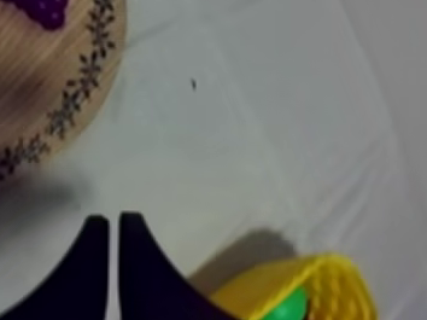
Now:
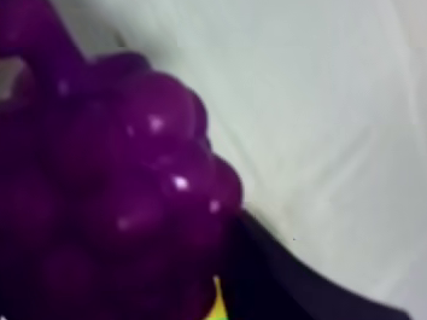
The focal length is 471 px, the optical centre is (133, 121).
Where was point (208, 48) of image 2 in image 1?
[251, 98]
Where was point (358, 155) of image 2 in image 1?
[357, 195]
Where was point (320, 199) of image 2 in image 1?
[332, 230]
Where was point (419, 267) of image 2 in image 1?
[409, 303]
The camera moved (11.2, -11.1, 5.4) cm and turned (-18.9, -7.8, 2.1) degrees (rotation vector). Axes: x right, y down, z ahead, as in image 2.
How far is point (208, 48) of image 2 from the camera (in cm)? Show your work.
Same point in image 1: (251, 98)
Lens distortion: small
With the camera's turn undone = (251, 98) rotated by (18.9, 7.8, -2.1) degrees = (331, -78)
Shift in y = -78 - 48 = -126 px
Pixels from centre = -78 - 121 = -199 px
Depth = (focal length * move down - pixels from centre * move ahead) / shift = (471 * (-11.1) - (-199) * 5.4) / (-126) = (-5228.1 - (-1074.6)) / (-126) = -4153.5 / (-126) = 33.0 cm
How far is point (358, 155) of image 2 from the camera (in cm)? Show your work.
Same point in image 1: (357, 195)
Lens distortion: too large to triangulate
Depth by eye ≈ 38.8 cm
